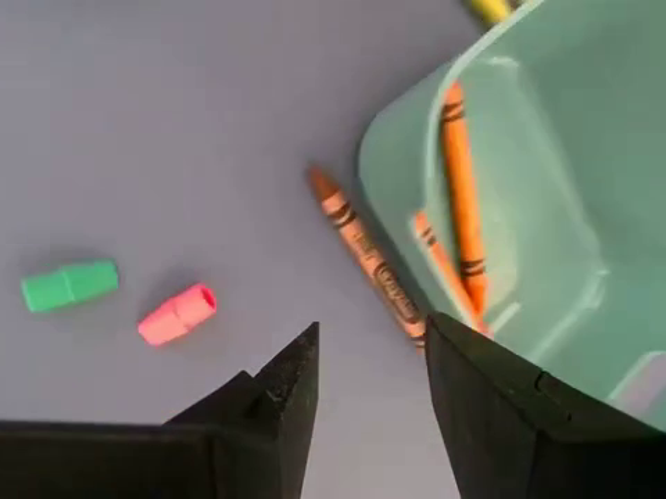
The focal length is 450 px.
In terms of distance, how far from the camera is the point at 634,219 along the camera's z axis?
0.611ft

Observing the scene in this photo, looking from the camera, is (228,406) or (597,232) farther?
(597,232)

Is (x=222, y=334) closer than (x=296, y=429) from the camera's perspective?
No

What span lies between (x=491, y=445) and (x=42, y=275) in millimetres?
128

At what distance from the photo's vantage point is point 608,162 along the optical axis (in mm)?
177

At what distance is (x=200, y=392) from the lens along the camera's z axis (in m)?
0.155

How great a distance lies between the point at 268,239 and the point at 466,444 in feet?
0.322

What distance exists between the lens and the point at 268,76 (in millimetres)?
149

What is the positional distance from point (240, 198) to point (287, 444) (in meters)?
0.098

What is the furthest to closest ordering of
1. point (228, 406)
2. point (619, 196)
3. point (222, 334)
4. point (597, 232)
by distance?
point (597, 232) > point (619, 196) > point (222, 334) > point (228, 406)

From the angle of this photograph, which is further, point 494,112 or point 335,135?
point 494,112

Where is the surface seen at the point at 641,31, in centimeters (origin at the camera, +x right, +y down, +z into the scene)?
(9.5, -6.7, 14.0)

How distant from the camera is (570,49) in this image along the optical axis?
0.520ft

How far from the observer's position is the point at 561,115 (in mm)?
180

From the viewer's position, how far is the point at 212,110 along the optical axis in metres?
0.143

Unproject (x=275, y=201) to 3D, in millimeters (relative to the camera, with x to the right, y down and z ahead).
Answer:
(-20, -17, 156)

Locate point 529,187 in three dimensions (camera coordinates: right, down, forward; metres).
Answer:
(0.084, -0.027, 0.195)

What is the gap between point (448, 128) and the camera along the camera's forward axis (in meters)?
0.169

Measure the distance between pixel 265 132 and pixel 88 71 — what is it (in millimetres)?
55

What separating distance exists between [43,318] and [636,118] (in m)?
0.206

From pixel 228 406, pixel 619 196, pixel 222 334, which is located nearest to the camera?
pixel 228 406

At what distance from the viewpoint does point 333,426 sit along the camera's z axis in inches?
7.02

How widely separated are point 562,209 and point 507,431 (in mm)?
164
